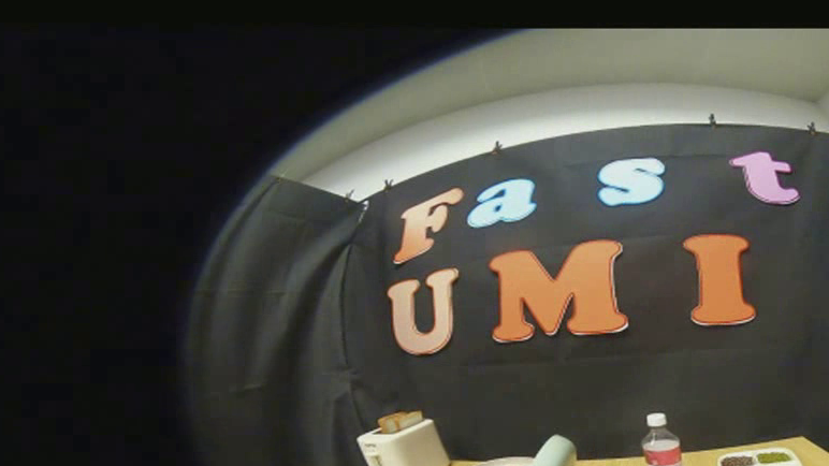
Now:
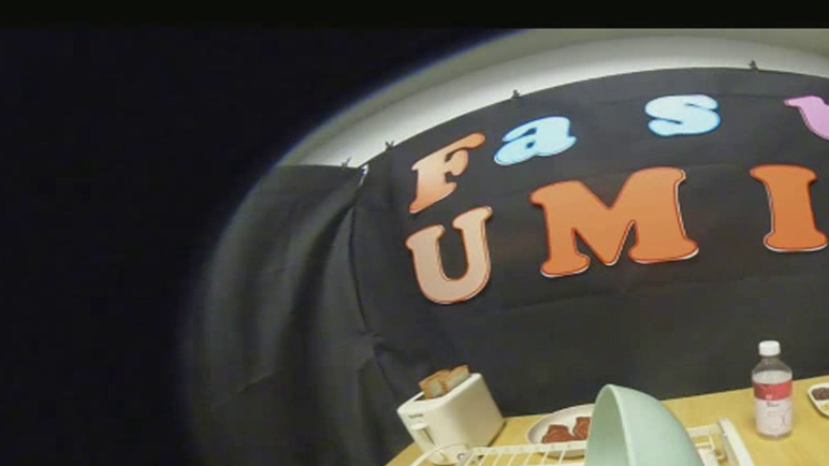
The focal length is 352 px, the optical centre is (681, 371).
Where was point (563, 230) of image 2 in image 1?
[513, 298]
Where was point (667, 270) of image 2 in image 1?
[600, 341]
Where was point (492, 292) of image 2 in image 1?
[452, 350]
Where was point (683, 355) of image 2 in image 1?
[611, 420]
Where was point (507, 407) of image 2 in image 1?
[455, 452]
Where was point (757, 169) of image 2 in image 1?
[690, 240]
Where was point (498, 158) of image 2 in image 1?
[470, 219]
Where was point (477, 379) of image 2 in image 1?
[428, 424]
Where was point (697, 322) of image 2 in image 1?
[624, 390]
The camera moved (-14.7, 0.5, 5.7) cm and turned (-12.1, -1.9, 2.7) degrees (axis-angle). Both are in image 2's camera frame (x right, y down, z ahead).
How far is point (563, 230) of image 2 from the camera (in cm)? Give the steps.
In image 1: (513, 298)
Lens distortion: too large to triangulate
Depth by eye ≈ 71.1 cm
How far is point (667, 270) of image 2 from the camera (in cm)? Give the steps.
In image 1: (600, 341)
Lens distortion: too large to triangulate
Depth by eye ≈ 74.6 cm
